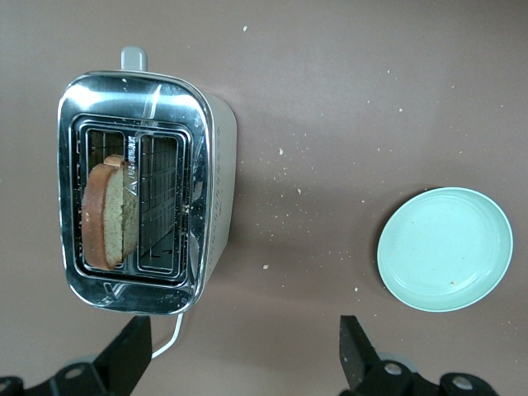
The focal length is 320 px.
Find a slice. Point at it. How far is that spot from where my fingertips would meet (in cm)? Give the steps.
Where the fingertips would meet: at (246, 322), depth ~ 16.4 cm
Slice: at (109, 227), depth ~ 28.4 cm
Ahead = object depth - fingertip depth = 28.4 - 16.4 = 12.0 cm
Right of the fingertips ~ -13.0 cm
Down from the fingertips ~ -3.9 cm
Straight-line distance = sqrt(ahead**2 + right**2 + down**2) = sqrt(12.0**2 + (-13.0)**2 + (-3.9)**2) = 18.1 cm
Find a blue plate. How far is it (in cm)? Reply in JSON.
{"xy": [446, 245], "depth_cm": 49.3}
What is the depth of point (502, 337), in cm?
52.6
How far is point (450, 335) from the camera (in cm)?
53.0
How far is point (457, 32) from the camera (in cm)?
43.2
